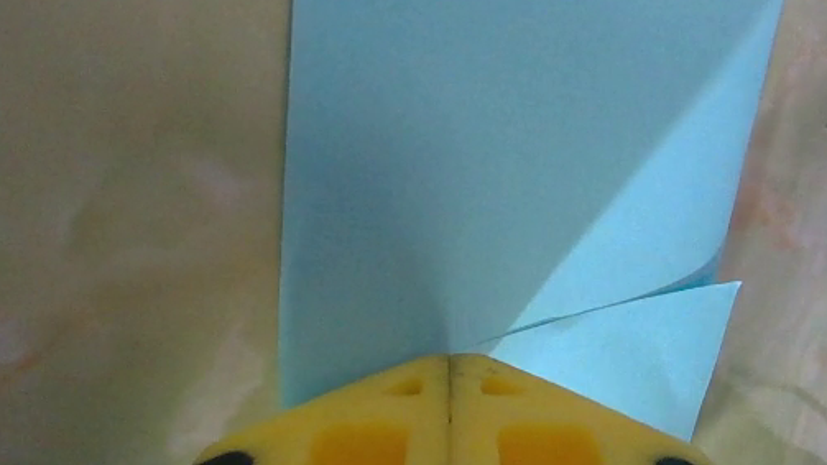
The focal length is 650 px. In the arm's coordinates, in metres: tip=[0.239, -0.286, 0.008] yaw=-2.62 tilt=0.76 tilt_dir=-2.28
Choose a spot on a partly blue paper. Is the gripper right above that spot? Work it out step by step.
Partly blue paper: pixel (642, 355)
Spot straight below the gripper: (449, 347)
Offset right in the image ≈ 0.053 m
Offset up in the image ≈ -0.025 m
Image right, in the arm's axes = (cos(yaw), sin(yaw)) = (cos(-2.62), sin(-2.62)) = (-0.867, -0.498)
Image up, in the arm's axes = (-sin(yaw), cos(yaw)) = (0.498, -0.867)
Move = offset right · image right + offset up · image up = 0.053 · (-0.867, -0.498) + (-0.025) · (0.498, -0.867) = (-0.058, -0.005) m
Target = tip + move = (0.239, -0.286) + (-0.058, -0.005) = (0.181, -0.291) m
Length of the move = √((-0.058)² + (-0.005)²) = 0.058 m
Lined up (within 0.02 m)? 0.058 ≥ 0.02, so no
